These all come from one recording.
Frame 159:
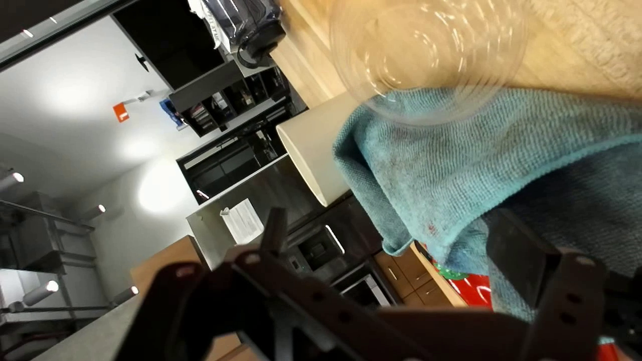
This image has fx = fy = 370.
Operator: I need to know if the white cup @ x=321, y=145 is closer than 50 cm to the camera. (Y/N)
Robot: Y
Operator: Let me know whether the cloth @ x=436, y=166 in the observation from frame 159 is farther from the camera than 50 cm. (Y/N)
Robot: N
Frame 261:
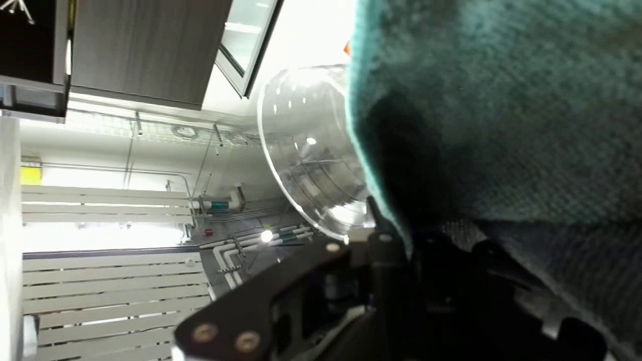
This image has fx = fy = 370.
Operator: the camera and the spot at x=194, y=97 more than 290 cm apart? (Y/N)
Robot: N
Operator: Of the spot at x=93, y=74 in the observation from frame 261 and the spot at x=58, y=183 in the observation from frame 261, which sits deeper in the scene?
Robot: The spot at x=58, y=183 in the observation from frame 261
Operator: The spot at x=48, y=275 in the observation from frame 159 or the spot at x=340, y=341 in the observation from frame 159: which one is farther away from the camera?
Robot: The spot at x=48, y=275 in the observation from frame 159
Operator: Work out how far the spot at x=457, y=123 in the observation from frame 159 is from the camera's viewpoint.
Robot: About 23.2 cm
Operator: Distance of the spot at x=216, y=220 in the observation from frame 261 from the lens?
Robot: About 465.7 cm
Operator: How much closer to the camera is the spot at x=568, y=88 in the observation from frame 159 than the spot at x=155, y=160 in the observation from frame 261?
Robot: 427.4 cm
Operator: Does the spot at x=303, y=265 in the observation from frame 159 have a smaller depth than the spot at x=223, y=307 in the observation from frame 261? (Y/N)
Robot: N
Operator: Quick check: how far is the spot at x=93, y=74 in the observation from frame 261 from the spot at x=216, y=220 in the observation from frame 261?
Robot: About 374.6 cm
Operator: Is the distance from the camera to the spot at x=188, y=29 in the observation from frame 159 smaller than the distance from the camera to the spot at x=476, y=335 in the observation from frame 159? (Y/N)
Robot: N
